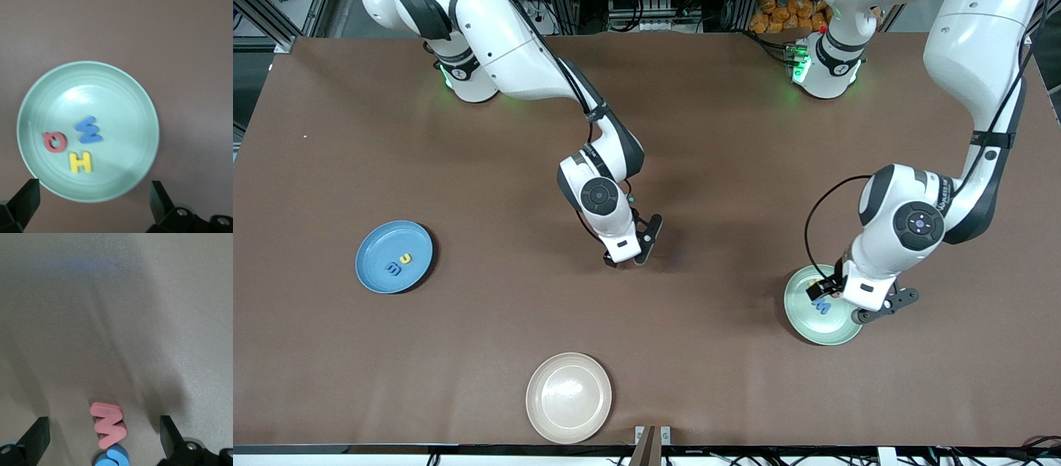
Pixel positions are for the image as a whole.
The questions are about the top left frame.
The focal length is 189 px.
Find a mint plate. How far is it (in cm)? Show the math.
Location: (139, 104)
Edge pixels: (16, 132), (159, 132)
Span in the image = 159 - 16 = 143 px
Real span ≈ 19.9 cm
Distance = focal length × real span / span in the image = 189 × 19.9 / 143 = 26.3 cm
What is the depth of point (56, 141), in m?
0.287
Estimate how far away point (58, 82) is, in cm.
27.2
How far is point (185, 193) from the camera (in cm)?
29.4
